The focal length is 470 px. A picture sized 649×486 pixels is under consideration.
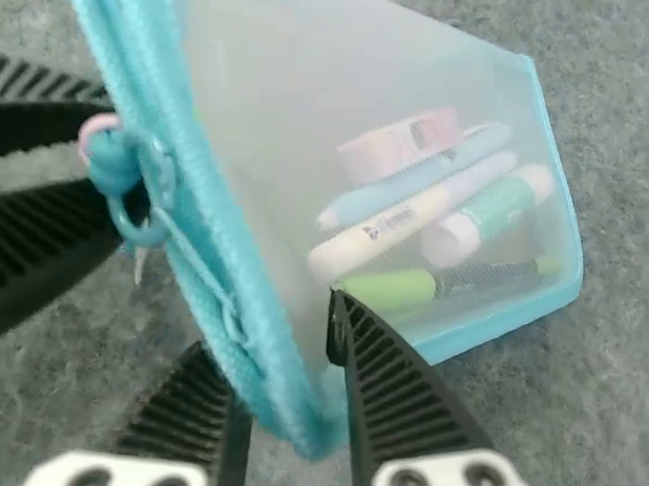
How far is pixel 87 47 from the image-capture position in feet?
0.73

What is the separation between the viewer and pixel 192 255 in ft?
0.36

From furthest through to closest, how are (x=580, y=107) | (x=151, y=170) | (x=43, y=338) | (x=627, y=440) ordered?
(x=580, y=107) → (x=627, y=440) → (x=43, y=338) → (x=151, y=170)

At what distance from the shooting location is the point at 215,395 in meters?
0.10

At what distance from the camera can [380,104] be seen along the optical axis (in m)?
0.21

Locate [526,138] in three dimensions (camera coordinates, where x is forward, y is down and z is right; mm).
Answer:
(241, -54, 104)

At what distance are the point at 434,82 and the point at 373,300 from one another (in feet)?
0.38

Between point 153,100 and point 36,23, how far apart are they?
0.16 meters

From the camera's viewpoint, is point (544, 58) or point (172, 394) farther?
point (544, 58)

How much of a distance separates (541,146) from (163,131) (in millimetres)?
204

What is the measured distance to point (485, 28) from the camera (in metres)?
0.26

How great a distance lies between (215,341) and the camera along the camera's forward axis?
10.6 cm

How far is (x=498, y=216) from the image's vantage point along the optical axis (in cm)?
21.5

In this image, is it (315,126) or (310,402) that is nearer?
(310,402)

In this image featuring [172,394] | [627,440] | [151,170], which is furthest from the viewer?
[627,440]

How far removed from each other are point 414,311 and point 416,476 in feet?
0.39

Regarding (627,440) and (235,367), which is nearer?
(235,367)

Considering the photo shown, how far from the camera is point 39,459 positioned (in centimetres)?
18.3

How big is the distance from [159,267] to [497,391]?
0.519ft

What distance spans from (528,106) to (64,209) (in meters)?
0.23

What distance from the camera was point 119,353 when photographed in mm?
194

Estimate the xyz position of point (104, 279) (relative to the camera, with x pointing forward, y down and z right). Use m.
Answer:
(0.200, 0.015, -0.091)

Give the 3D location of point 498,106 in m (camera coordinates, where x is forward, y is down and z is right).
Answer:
(0.235, -0.068, 0.087)
